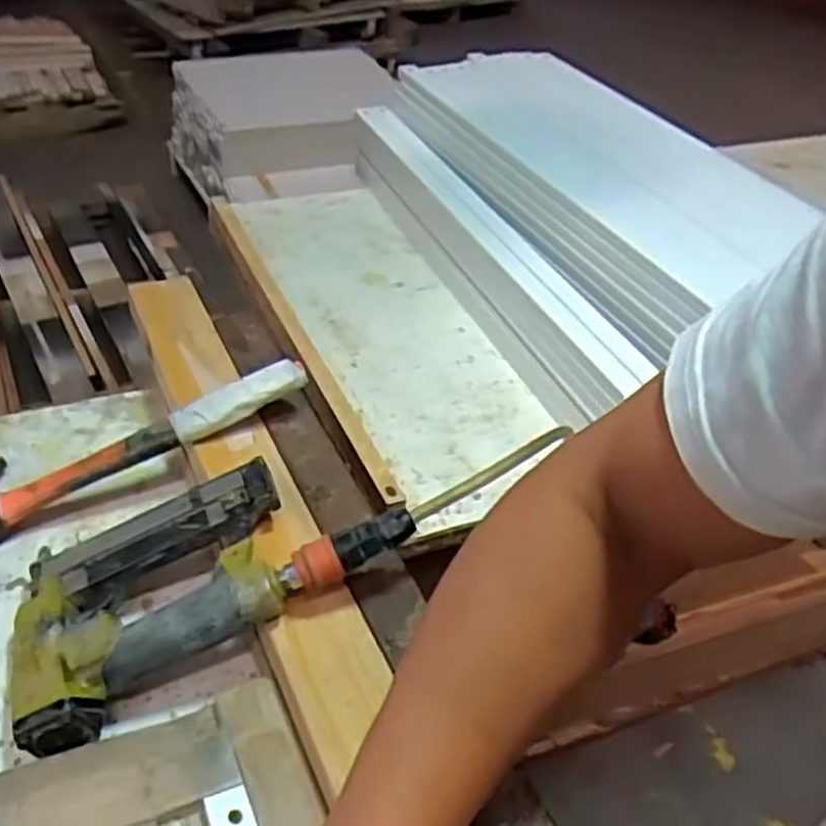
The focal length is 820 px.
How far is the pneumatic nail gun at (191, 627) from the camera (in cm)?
54.3
